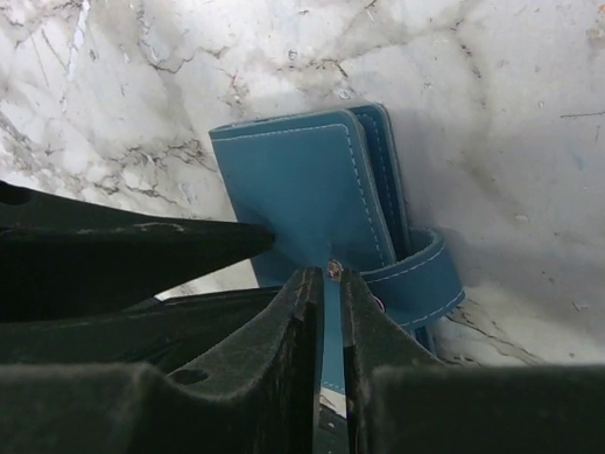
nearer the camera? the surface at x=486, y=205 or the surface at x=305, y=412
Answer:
The surface at x=305, y=412
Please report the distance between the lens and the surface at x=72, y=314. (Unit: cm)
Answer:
~18.0 cm
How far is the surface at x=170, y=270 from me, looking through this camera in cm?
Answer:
~17.6 cm
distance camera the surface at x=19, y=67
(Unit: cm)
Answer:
~32.2 cm
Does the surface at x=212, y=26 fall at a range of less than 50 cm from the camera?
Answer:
Yes
